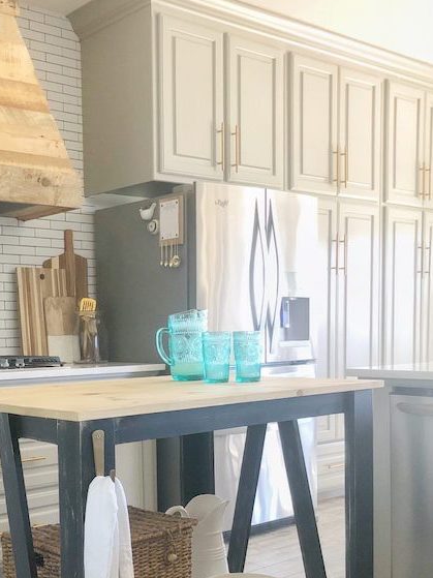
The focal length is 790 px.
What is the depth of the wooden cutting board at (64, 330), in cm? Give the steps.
Endpoints: (60, 296), (65, 364)
Real size ≈ 34.8 cm
Apparent size = √((65 - 60)² + (364 - 296)²) = 68 px
Distance = focal length × real size / apparent size = 790 × 34.8 / 68 = 404.3 cm
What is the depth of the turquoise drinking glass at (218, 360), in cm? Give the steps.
Endpoints: (217, 331), (216, 383)
Real size ≈ 13.4 cm
Apparent size = √((217 - 216)² + (383 - 331)²) = 52 px
Distance = focal length × real size / apparent size = 790 × 13.4 / 52 = 203.6 cm
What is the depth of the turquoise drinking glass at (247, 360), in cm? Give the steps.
Endpoints: (247, 331), (248, 382)
Real size ≈ 13.5 cm
Apparent size = √((248 - 247)² + (382 - 331)²) = 51 px
Distance = focal length × real size / apparent size = 790 × 13.5 / 51 = 209.1 cm
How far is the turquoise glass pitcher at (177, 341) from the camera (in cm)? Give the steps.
Endpoints: (181, 312), (181, 381)
Real size ≈ 18.9 cm
Apparent size = 381 - 312 = 69 px
Distance = focal length × real size / apparent size = 790 × 18.9 / 69 = 216.4 cm
